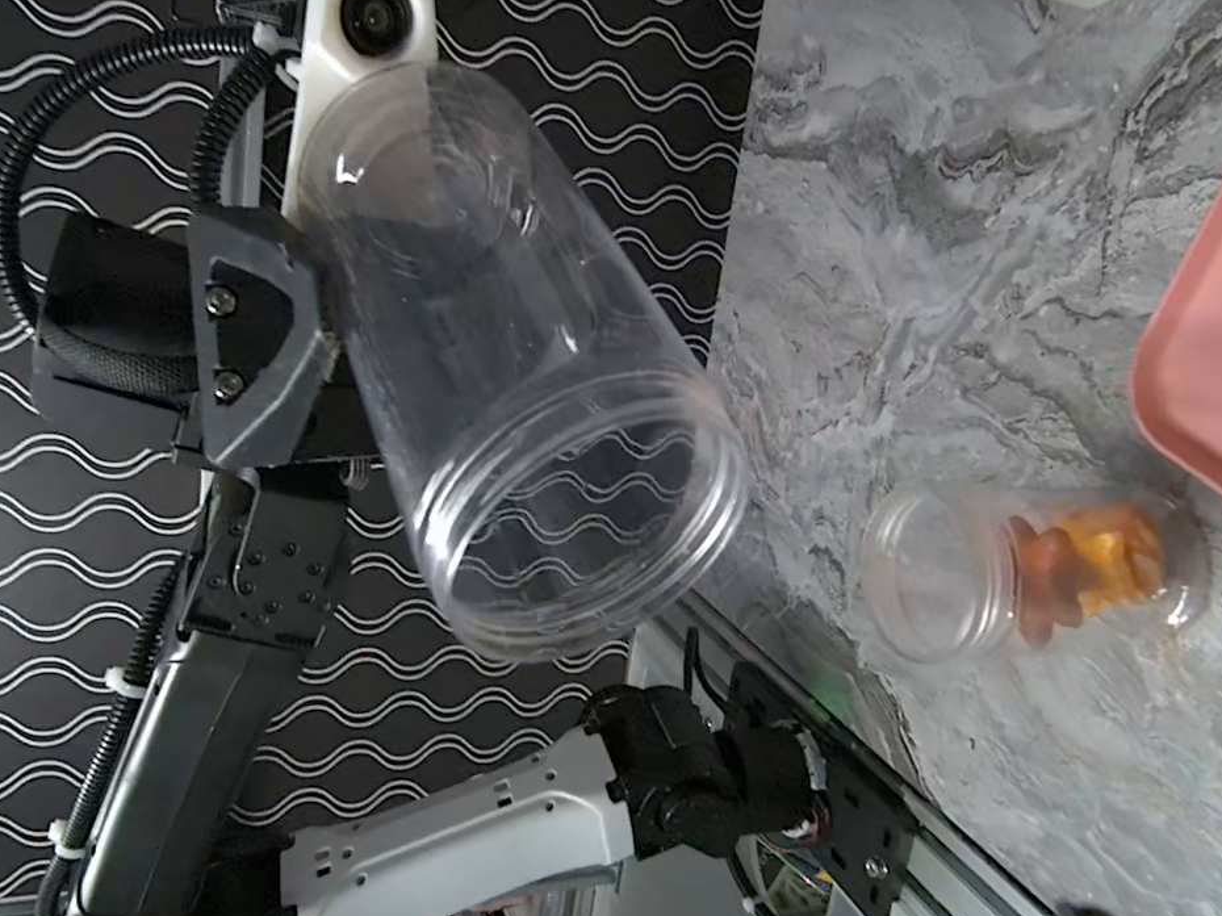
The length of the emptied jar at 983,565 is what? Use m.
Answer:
0.148 meters.
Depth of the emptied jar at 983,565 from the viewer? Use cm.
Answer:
32.0 centimeters.
